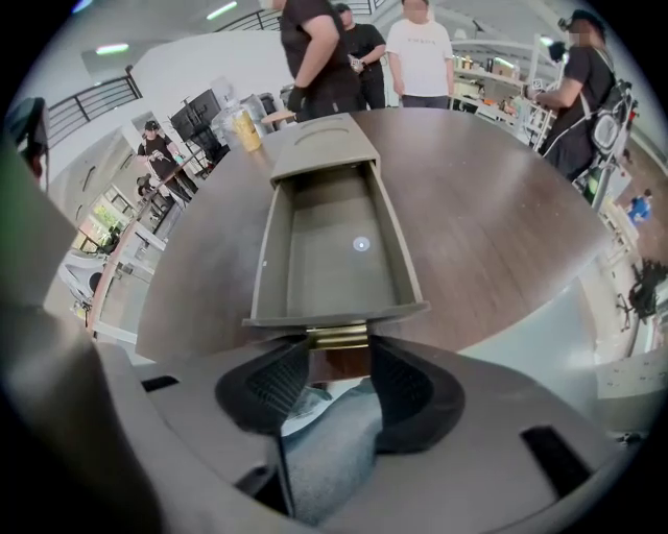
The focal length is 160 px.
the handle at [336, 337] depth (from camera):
4.0 inches
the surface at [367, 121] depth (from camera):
15.8 inches
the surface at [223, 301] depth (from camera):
6.5 inches
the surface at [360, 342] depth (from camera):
4.0 inches
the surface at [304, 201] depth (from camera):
7.7 inches
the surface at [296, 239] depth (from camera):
6.2 inches
